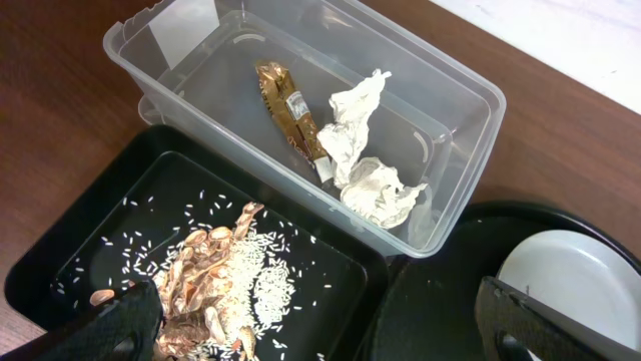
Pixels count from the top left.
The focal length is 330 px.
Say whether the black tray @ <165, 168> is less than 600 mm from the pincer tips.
yes
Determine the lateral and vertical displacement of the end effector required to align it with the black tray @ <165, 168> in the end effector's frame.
159 mm left / 63 mm down
